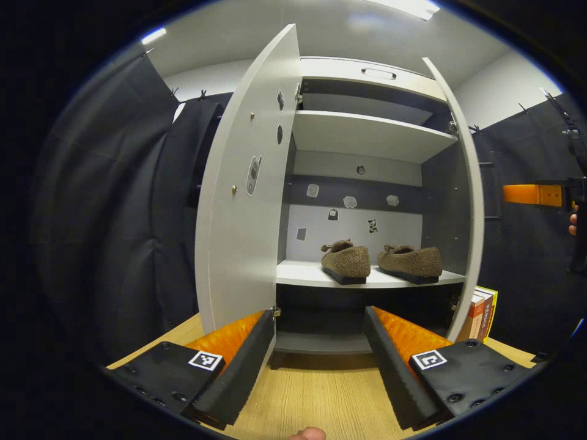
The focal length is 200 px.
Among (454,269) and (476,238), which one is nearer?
(476,238)

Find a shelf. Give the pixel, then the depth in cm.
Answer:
(301, 273), 42.7 cm

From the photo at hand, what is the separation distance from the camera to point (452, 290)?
1.156 feet

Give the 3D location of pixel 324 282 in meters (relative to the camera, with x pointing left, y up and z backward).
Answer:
(-0.061, -0.143, -0.369)

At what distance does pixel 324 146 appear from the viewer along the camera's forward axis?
0.61 meters

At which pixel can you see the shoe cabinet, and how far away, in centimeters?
(372,79), 39.8 centimeters

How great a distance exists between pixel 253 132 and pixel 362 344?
51.6 cm

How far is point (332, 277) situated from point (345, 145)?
460mm

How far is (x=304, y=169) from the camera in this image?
635 millimetres

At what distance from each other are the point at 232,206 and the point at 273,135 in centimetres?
17.3

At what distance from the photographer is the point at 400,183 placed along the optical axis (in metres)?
0.60

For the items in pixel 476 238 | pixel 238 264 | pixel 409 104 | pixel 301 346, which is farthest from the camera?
pixel 409 104

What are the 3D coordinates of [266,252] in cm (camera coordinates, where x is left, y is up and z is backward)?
(4.4, -5.7, -30.3)

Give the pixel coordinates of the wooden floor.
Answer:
(319, 397)

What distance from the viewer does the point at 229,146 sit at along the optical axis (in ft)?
0.51

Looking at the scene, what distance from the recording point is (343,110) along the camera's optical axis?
1.873ft

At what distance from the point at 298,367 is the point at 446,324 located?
42.9 cm

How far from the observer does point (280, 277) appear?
38.0 cm

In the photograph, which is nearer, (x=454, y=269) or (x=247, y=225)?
(x=247, y=225)

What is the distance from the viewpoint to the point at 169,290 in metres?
0.78
